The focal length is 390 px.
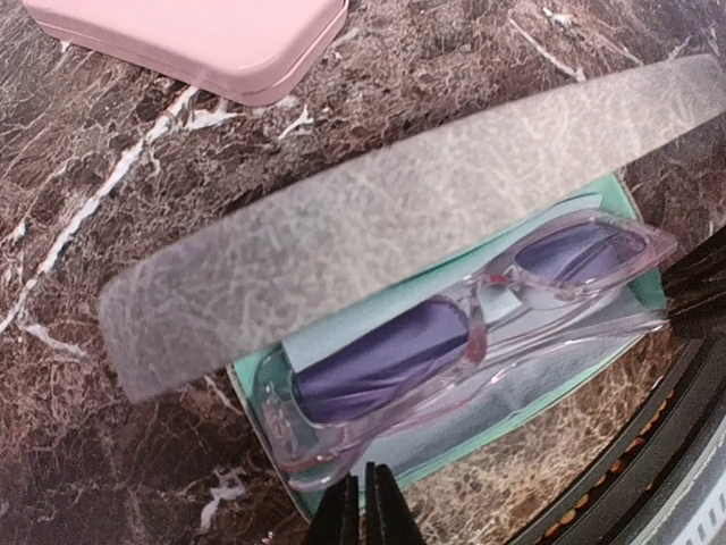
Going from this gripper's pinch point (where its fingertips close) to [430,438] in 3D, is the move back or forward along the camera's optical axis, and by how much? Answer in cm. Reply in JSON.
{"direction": "forward", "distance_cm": 1.8}

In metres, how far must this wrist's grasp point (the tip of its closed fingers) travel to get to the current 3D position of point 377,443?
0.015

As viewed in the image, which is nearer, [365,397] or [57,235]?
[365,397]

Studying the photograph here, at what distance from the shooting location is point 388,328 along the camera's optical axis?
10.0 cm

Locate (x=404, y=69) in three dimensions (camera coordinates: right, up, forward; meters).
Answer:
(0.021, 0.085, 0.146)

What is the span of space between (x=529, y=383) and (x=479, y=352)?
0.026m

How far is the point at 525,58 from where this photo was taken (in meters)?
0.153

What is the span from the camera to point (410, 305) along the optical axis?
4.00 inches

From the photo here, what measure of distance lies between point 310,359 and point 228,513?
7.3 cm

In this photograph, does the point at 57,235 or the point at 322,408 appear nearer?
the point at 322,408

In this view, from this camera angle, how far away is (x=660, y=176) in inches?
5.93

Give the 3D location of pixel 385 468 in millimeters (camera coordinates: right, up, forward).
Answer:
(8, -47, 87)

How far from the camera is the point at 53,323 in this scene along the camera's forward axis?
11.9 centimetres

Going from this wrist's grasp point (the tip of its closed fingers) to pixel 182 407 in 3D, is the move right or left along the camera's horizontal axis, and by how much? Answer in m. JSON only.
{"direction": "left", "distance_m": 0.061}

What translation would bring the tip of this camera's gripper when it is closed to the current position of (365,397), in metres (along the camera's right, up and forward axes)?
(0.001, 0.021, 0.009)

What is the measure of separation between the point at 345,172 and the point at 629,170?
0.557ft

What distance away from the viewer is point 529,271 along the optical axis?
0.366 feet

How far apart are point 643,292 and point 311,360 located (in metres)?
0.117

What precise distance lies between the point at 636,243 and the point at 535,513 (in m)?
0.108

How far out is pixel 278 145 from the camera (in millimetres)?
136

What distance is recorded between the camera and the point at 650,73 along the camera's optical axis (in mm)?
57

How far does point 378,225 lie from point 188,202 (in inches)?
4.18

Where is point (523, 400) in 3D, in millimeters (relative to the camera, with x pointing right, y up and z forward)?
(56, -41, 115)

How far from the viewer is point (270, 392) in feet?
0.353

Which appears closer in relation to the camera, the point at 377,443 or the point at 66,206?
the point at 377,443
